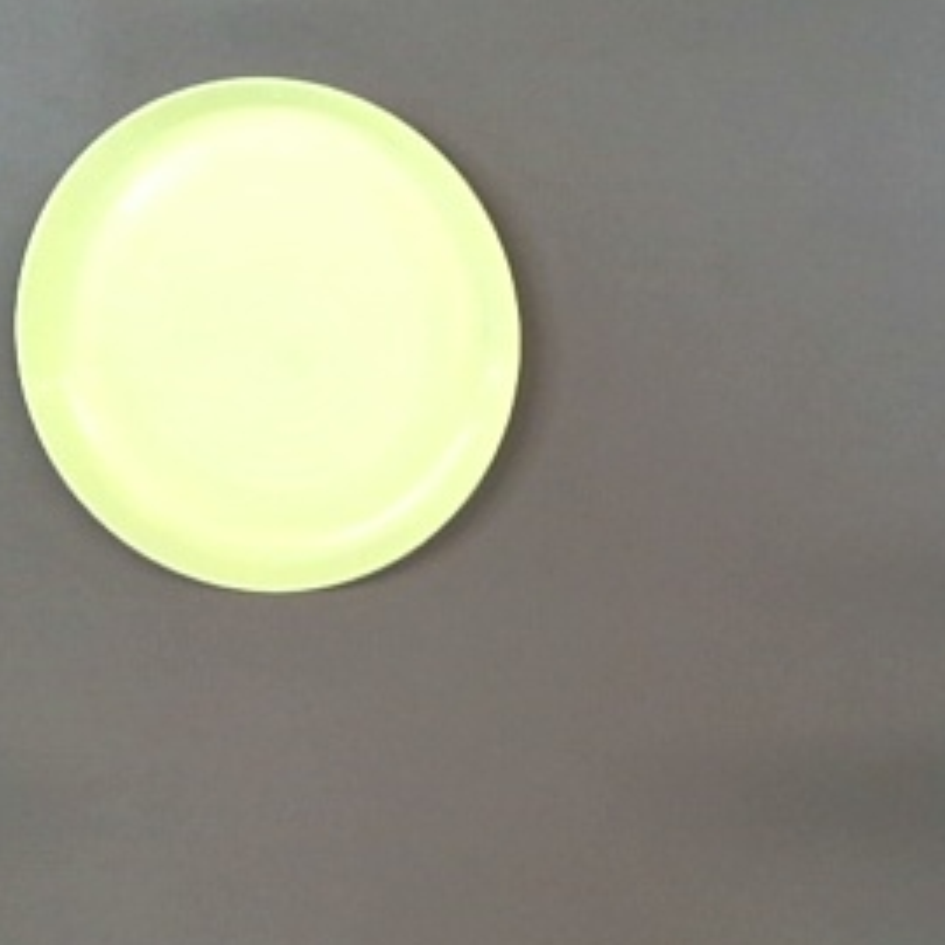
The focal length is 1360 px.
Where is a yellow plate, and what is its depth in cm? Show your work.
Pixel: (267, 320)
Endpoints: (269, 78), (269, 589)
Size in pixels = 589 - 78 = 511 px
Actual size ≈ 18.4 cm
Depth = focal length · actual size / size in pixels = 1360 · 18.4 / 511 = 49.0 cm
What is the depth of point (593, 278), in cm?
49.5
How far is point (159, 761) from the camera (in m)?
0.547
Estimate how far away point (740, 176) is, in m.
0.484
